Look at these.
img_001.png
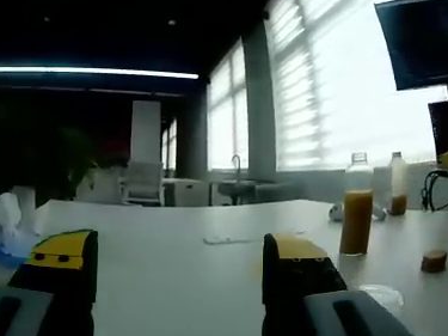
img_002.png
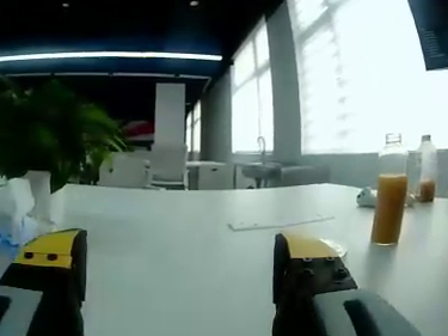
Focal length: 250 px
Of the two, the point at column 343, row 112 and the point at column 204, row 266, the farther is the point at column 343, row 112.
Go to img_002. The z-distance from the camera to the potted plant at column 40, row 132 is 35.5 cm.
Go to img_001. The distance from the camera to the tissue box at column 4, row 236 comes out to 24.0 cm.
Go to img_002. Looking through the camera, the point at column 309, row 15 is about 202.6 cm away.
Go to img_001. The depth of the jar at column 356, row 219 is 47.8 cm.
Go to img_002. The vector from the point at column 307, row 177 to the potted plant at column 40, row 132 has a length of 217.2 cm.
